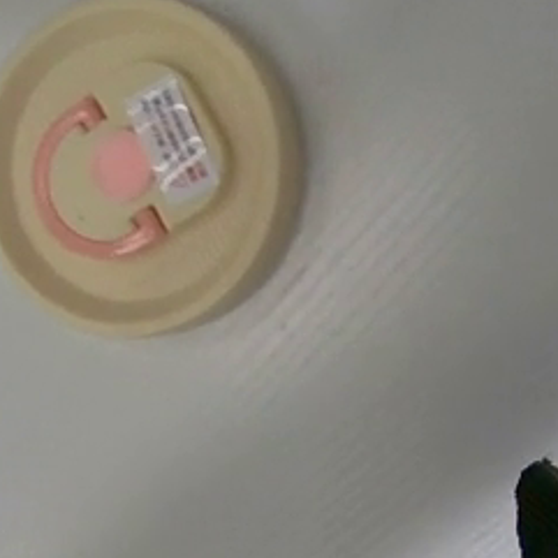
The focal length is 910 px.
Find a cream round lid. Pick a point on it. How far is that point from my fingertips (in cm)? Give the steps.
Where the fingertips would meet: at (238, 476), depth: about 14.9 cm
Cream round lid: at (140, 170), depth: about 30.3 cm
Ahead = object depth - fingertip depth = 30.3 - 14.9 = 15.4 cm
Right of the fingertips: about -3.7 cm
Down from the fingertips: about -8.1 cm
Total distance = sqrt(ahead^2 + right^2 + down^2) = sqrt(15.4^2 + (-3.7)^2 + (-8.1)^2) = 17.8 cm
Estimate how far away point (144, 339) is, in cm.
32.8
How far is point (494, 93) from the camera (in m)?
0.28
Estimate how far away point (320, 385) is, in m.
0.31
